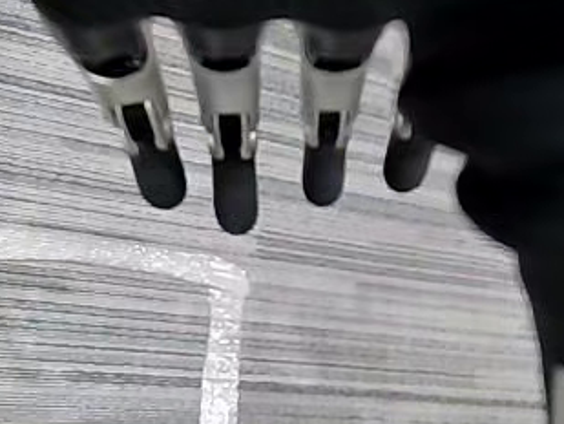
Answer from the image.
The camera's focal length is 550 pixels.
Operator: Camera-to-pixel <521, 318> range? [meters]
Robot: 0.713m.
Operator: the depth at pixel <198, 304>? [meters]
Robot: 0.579m.
Operator: How far is pixel <55, 123> from me, looking through this camera? [meters]
Robot: 0.584m.
Operator: Estimate the camera's range to pixel <240, 163>. [meters]
Robot: 0.172m.
